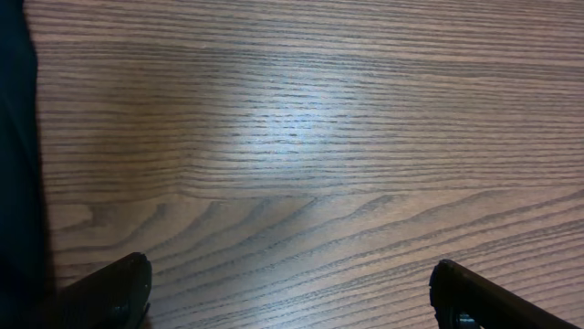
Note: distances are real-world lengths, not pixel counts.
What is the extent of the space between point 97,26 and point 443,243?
0.849ft

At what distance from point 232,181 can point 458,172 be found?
0.159 metres

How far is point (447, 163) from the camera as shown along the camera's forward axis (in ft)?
0.686

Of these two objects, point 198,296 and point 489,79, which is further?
point 489,79

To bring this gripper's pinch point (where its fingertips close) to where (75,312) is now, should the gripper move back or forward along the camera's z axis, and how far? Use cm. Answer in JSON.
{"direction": "back", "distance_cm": 3.2}

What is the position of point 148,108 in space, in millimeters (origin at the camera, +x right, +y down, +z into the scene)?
(-82, -32, 167)

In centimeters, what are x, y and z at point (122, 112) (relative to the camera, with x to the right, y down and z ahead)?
(-9.5, -2.9, 16.5)

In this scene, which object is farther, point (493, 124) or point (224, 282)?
point (493, 124)

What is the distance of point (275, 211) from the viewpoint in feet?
0.617

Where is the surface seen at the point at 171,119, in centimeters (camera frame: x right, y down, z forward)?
(-7.0, -2.6, 17.0)

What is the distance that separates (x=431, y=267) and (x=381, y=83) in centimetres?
13.7

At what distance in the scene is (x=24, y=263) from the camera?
148 millimetres

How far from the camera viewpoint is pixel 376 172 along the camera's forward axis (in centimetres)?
19.9

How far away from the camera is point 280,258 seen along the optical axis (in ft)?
0.631

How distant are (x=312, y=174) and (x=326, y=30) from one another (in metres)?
0.089

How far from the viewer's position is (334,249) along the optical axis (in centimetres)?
19.9

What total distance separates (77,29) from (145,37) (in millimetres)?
34

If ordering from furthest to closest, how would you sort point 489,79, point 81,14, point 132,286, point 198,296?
1. point 489,79
2. point 198,296
3. point 81,14
4. point 132,286

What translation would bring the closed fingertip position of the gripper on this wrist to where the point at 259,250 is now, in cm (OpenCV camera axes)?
(-2.0, 2.1, 9.4)

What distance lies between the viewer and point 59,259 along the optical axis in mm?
166

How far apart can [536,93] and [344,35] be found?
155 millimetres

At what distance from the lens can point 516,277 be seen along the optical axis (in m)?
0.232

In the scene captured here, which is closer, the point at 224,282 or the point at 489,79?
the point at 224,282

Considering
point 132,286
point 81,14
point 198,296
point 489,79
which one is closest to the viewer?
point 132,286

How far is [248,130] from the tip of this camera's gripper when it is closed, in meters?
0.104

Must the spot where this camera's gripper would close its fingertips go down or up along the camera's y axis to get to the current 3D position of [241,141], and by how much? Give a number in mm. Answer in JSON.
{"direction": "up", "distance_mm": 48}

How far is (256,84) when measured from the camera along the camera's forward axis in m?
0.178
